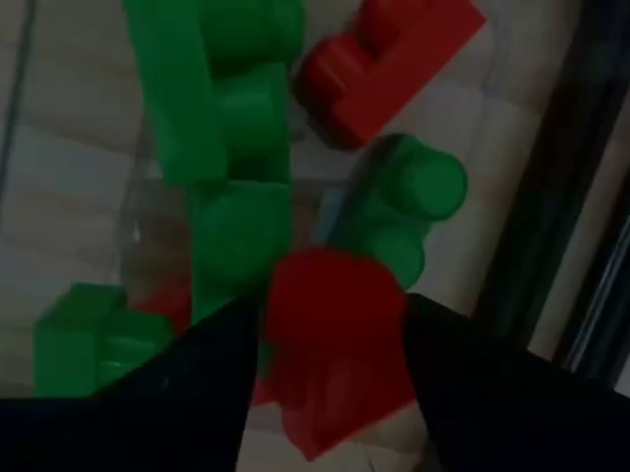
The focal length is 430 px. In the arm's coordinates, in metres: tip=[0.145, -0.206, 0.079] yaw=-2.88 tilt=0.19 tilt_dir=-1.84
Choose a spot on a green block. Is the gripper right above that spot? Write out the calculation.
Green block: at (240, 210)
Going straight down, the gripper lands at: (335, 311)
Offset right in the image: about -0.025 m
Offset up in the image: about 0.024 m
Image right, in the arm's axes = (cos(yaw), sin(yaw)) = (cos(-2.88), sin(-2.88)) = (-0.966, -0.259)
Image up, in the arm's axes = (-sin(yaw), cos(yaw)) = (0.259, -0.966)
Move = offset right * image right + offset up * image up = -0.025 * (-0.966, -0.259) + 0.024 * (0.259, -0.966) = (0.030, -0.017) m
Goal = tip + move = (0.145, -0.206) + (0.030, -0.017) = (0.175, -0.223) m
Length of the move = sqrt(0.030^2 + (-0.017)^2) = 0.034 m
Lined up (within 0.02 m)? 0.034 >= 0.02, so no
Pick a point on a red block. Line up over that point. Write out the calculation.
Red block: at (372, 66)
Going straight down, the gripper lands at: (335, 311)
Offset right in the image: about 0.022 m
Offset up in the image: about 0.072 m
Image right, in the arm's axes = (cos(yaw), sin(yaw)) = (cos(-2.88), sin(-2.88)) = (-0.966, -0.259)
Image up, in the arm's axes = (-sin(yaw), cos(yaw)) = (0.259, -0.966)
Move = offset right * image right + offset up * image up = 0.022 * (-0.966, -0.259) + 0.072 * (0.259, -0.966) = (-0.003, -0.075) m
Goal = tip + move = (0.145, -0.206) + (-0.003, -0.075) = (0.142, -0.281) m
Length of the move = sqrt((-0.003)^2 + (-0.075)^2) = 0.075 m
Lined up already (within 0.02 m)? 0.075 >= 0.02, so no
